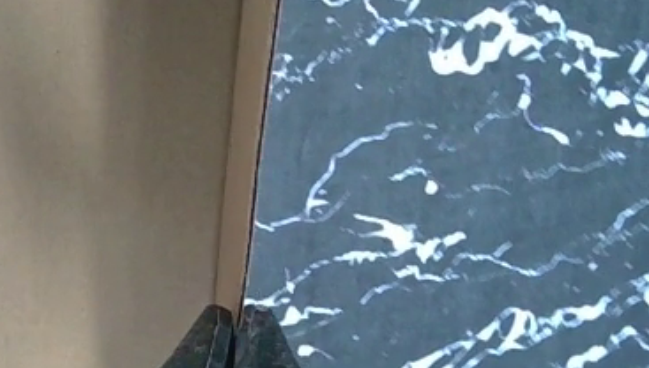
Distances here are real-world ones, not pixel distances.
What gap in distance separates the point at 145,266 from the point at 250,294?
6.7 centimetres

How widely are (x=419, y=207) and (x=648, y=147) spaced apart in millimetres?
144

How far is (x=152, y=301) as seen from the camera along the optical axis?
0.850 feet

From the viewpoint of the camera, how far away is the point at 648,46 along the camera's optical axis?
379 mm

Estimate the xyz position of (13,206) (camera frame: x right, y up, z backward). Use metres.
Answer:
(-0.096, -0.007, -0.230)

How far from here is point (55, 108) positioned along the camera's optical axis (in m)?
0.227

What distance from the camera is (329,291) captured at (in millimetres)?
332

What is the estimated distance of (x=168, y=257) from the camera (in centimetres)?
25.7

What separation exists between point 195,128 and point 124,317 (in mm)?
69

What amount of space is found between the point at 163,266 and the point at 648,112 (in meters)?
0.265

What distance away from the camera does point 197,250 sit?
0.854 feet

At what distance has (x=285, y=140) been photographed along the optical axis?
294 millimetres

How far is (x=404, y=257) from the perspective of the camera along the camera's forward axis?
347 mm

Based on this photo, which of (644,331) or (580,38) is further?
(644,331)

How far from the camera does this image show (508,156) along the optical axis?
0.358 meters

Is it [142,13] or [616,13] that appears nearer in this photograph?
[142,13]

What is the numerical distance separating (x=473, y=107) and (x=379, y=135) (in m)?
0.048

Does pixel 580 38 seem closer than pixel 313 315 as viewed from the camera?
No

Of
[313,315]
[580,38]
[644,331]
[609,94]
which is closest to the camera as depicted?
[313,315]

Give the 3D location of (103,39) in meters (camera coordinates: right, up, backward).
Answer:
(-0.066, 0.043, -0.228)

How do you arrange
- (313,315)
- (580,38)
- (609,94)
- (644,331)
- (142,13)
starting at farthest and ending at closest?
(644,331) → (609,94) → (580,38) → (313,315) → (142,13)

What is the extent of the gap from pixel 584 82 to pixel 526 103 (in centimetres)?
3.5

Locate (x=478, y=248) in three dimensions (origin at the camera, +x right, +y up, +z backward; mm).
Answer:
(73, -31, -370)
